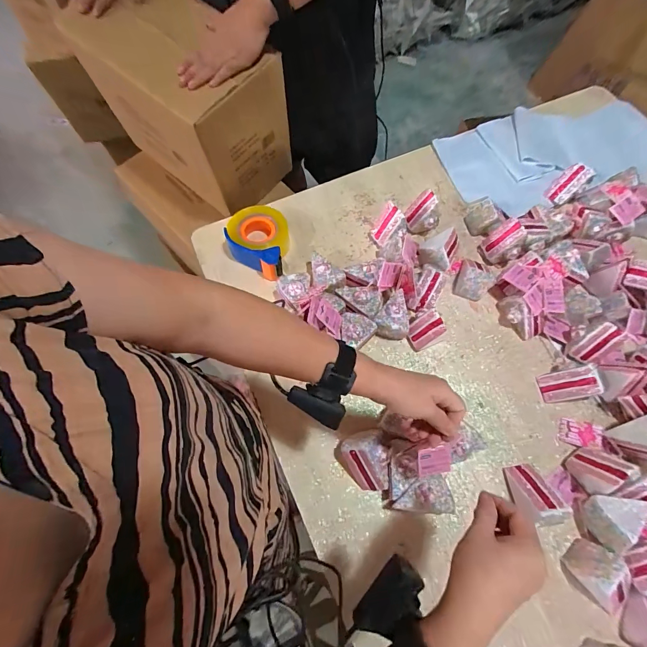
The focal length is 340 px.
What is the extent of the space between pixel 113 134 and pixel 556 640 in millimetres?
2062

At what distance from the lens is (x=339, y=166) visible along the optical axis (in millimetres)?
1098

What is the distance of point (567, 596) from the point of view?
0.501 metres

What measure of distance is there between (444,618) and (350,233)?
649mm

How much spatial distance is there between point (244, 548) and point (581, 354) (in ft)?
2.079

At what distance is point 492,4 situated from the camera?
6.014ft

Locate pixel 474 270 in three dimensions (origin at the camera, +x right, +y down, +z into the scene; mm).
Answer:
(281, -99, 640)

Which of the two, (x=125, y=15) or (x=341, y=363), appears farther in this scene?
(x=125, y=15)

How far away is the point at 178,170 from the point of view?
2.742 feet

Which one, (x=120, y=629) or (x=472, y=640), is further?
(x=472, y=640)

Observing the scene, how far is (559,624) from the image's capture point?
1.631 ft

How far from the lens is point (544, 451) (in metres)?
0.584

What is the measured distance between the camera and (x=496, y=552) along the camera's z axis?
30.5 cm

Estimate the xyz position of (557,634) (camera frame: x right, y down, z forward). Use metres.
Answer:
(0.338, 0.448, 0.494)

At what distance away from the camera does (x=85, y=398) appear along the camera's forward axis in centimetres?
19.1

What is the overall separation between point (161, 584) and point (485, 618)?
0.841 ft

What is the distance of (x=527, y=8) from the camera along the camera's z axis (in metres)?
1.939

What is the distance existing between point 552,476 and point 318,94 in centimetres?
96.3

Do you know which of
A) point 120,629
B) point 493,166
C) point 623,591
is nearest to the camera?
point 120,629

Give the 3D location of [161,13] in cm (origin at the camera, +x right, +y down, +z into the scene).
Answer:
(-31.4, -60.1, 66.3)

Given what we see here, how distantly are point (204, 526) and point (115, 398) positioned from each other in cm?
11.6

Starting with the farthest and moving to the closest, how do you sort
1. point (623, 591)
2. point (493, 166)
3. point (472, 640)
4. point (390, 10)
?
1. point (390, 10)
2. point (493, 166)
3. point (623, 591)
4. point (472, 640)

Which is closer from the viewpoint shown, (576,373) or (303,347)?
(303,347)
